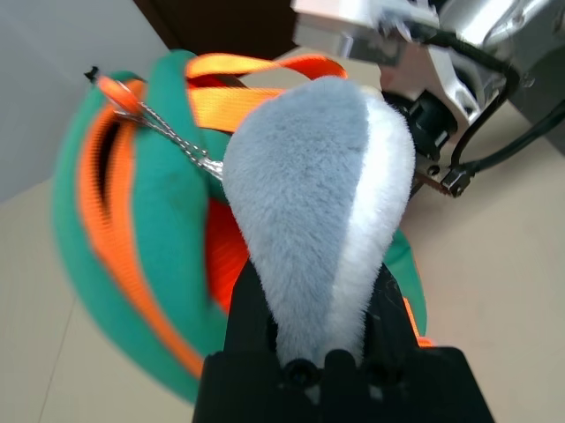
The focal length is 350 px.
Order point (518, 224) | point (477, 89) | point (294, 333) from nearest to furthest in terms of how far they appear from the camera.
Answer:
point (294, 333) → point (477, 89) → point (518, 224)

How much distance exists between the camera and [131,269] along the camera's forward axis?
0.121 metres

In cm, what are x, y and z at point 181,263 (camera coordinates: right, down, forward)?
(-3.6, 1.8, 12.3)

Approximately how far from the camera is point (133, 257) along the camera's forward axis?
0.394 ft

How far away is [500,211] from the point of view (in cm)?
30.0

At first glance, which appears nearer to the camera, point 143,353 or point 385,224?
point 385,224

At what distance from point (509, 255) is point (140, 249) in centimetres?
27.8

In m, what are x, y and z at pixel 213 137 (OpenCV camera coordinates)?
(-0.028, -0.030, 0.141)

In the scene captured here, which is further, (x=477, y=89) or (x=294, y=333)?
(x=477, y=89)

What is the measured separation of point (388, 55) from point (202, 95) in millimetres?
88

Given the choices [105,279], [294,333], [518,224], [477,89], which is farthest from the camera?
[518,224]

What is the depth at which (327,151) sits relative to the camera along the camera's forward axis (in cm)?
9.0

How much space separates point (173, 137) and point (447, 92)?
0.144m

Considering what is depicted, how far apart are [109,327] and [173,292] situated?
1.38 inches

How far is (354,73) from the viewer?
1.722 ft

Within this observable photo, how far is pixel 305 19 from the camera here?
0.158 m

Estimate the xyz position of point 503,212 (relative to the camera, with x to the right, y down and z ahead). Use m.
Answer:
(0.189, 0.000, 0.298)

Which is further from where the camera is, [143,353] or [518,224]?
[518,224]

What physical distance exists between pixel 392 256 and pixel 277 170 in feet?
0.529

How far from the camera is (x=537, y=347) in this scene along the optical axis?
23.5 centimetres

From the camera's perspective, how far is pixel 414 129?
0.645 ft

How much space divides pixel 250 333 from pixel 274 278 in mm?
15

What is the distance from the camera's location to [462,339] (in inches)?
10.05
